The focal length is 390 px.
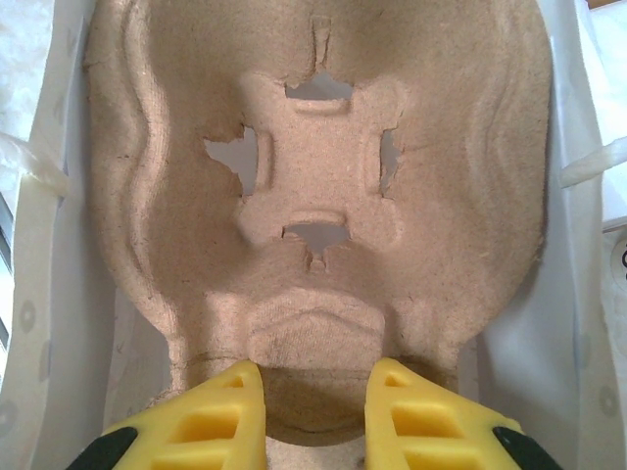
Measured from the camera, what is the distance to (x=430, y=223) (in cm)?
10.2

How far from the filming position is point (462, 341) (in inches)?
3.49

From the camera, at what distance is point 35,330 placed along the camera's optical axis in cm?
7.5

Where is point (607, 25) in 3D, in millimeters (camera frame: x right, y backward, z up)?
(270, -351, 196)

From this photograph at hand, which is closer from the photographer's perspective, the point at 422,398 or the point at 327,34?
the point at 422,398

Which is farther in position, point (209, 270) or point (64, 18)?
point (209, 270)

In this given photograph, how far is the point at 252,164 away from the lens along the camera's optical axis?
4.90 inches

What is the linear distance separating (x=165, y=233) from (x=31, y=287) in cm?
2.8

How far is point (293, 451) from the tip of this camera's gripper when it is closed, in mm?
16

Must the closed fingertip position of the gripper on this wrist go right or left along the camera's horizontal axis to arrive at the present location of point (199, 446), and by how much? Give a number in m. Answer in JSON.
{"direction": "left", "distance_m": 0.018}

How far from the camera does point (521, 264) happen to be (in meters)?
0.086

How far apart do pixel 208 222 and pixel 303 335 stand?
4.1cm

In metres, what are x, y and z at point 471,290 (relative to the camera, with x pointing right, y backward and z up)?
(0.037, -0.089, -0.012)

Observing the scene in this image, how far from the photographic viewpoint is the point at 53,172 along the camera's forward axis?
0.249 ft

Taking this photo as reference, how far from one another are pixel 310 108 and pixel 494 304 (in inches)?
2.98

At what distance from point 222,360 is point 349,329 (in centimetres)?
3.3

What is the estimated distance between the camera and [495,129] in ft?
0.282

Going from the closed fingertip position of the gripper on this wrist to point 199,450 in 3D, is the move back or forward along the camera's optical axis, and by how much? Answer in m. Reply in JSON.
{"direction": "back", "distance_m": 0.035}

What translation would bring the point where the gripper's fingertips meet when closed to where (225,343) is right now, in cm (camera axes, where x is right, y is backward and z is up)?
(-2.2, -0.1, 1.0)

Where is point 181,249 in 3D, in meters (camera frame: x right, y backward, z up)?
(-0.033, -0.095, -0.002)

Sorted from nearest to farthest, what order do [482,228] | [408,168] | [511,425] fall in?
1. [511,425]
2. [482,228]
3. [408,168]

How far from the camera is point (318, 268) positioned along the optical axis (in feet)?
0.332

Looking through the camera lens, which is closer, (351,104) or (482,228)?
(482,228)

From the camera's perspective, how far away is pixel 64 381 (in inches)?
3.30

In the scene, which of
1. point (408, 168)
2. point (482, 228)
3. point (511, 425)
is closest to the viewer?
point (511, 425)

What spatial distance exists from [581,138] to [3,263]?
0.395 metres

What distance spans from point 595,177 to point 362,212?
0.194 ft
